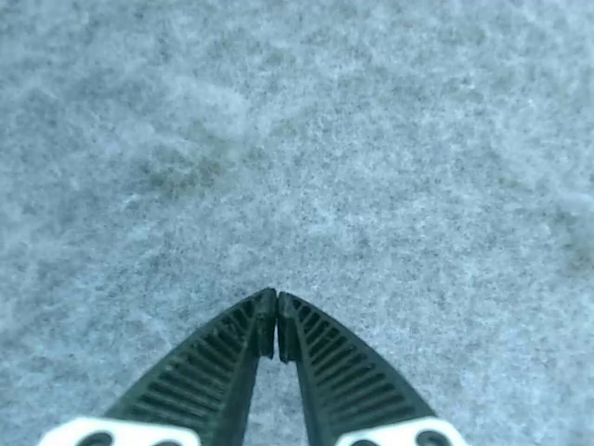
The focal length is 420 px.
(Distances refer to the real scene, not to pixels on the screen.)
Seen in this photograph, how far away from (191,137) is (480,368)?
121 millimetres

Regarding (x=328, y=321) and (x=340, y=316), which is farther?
(x=340, y=316)

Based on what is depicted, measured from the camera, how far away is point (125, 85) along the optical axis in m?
0.147

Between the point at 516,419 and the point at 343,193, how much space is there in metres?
0.088

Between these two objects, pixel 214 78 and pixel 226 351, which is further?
pixel 214 78

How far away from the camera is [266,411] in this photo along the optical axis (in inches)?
5.12

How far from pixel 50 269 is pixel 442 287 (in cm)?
12.8

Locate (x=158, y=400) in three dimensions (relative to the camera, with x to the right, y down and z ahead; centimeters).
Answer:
(-2.9, 3.4, 8.1)

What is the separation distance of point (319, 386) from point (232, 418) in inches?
0.74

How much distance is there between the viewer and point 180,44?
0.489 feet

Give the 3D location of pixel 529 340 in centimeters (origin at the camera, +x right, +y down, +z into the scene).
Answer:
(7.0, 3.7, 13.3)

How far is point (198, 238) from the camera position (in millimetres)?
138

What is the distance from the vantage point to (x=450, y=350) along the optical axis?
0.435 ft

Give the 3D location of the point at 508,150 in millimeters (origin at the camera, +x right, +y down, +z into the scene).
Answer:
(68, -25, 141)

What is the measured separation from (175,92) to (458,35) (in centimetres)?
10.1

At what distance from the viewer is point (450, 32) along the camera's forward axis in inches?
5.83

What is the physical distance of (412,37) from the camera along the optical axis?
0.486 feet

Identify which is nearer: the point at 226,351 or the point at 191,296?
the point at 226,351

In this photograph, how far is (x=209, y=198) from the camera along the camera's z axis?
0.140 metres

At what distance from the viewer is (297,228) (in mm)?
139

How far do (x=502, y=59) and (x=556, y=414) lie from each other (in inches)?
4.63
